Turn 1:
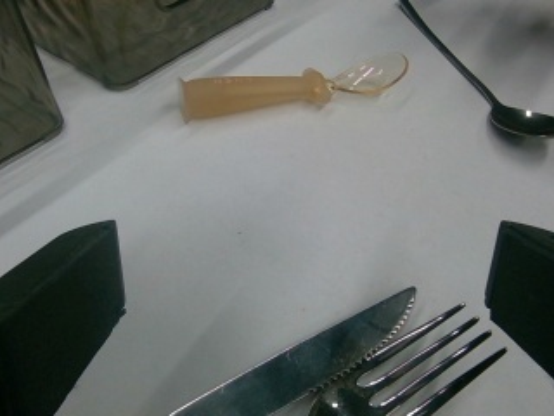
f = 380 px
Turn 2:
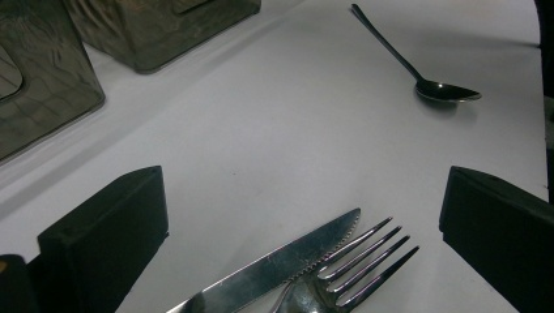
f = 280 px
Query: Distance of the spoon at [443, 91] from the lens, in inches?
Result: About 8.4 inches.
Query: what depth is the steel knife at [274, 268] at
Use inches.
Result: About 5.0 inches.
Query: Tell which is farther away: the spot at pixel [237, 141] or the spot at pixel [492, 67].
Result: The spot at pixel [492, 67].
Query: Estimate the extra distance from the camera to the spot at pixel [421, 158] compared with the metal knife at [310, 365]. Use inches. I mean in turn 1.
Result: About 2.8 inches.
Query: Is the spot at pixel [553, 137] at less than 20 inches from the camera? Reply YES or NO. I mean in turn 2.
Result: YES.
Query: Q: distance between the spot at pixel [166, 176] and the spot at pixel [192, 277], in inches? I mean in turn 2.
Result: About 2.2 inches.
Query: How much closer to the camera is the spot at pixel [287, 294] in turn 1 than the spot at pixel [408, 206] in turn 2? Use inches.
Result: 0.8 inches.
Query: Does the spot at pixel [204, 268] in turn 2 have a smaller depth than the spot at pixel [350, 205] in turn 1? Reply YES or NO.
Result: YES.
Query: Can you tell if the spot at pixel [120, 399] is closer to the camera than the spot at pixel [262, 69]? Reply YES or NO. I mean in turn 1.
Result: YES.
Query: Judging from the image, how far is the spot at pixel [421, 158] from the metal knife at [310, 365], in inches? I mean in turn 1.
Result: About 4.8 inches.
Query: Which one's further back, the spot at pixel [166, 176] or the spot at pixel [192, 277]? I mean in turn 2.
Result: The spot at pixel [166, 176].
